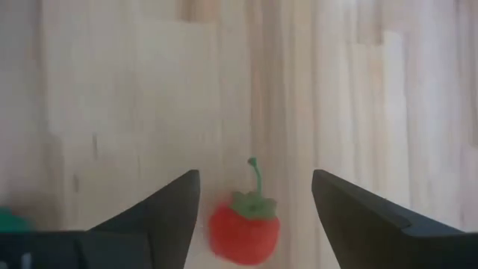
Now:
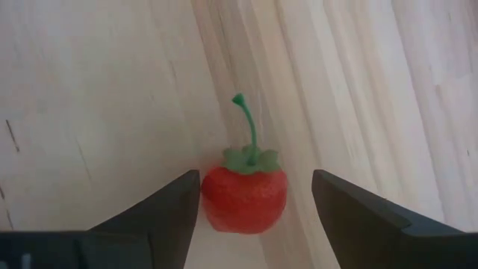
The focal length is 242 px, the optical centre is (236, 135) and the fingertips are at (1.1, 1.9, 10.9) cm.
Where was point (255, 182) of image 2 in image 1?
[254, 225]
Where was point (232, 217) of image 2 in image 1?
[231, 250]
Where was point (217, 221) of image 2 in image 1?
[218, 251]
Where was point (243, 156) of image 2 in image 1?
[248, 201]
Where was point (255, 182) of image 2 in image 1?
[254, 225]
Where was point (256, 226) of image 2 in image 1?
[249, 259]
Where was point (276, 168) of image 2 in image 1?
[273, 217]
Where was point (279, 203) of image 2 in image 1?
[271, 246]
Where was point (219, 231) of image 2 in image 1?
[219, 259]
